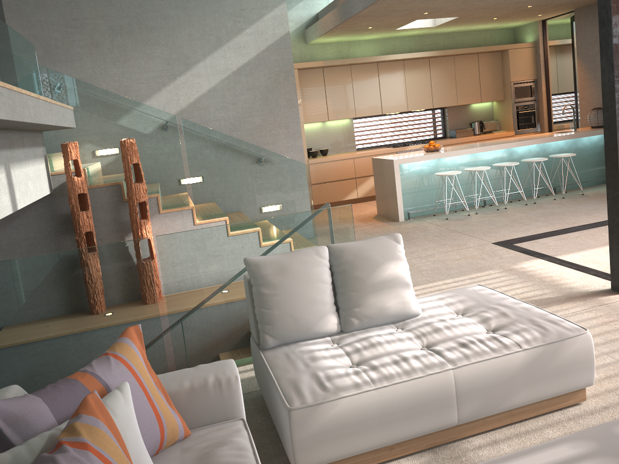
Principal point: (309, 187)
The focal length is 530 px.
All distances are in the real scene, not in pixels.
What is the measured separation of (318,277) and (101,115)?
3283mm

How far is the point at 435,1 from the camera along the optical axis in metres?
7.11

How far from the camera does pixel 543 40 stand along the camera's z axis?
10246 mm

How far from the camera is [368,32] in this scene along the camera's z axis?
9.14 metres

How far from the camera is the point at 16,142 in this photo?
402 centimetres

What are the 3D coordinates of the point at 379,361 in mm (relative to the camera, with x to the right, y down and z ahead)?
(340, 842, 2579)

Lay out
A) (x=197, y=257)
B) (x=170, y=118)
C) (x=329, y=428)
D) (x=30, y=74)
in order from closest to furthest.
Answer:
(x=329, y=428), (x=197, y=257), (x=30, y=74), (x=170, y=118)

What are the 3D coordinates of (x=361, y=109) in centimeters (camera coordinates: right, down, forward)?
(94, -141, 974)

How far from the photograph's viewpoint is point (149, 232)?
17.0 ft

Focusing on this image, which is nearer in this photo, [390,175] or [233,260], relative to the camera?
[233,260]

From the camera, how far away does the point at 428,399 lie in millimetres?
2421

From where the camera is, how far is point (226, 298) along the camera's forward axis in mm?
3547

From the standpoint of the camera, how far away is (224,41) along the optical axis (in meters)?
6.76

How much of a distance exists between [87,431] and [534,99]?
1069 cm

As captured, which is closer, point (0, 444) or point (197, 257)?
point (0, 444)

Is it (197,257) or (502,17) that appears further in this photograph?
(502,17)

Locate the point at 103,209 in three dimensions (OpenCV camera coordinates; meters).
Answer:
(-2.01, 0.22, 5.21)

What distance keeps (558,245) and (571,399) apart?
128 inches

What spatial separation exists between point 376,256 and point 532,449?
1.28 m

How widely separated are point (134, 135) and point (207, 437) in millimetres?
3783

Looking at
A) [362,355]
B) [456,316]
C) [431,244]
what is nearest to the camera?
[362,355]

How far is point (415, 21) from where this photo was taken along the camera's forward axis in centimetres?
928

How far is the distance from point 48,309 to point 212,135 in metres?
2.66
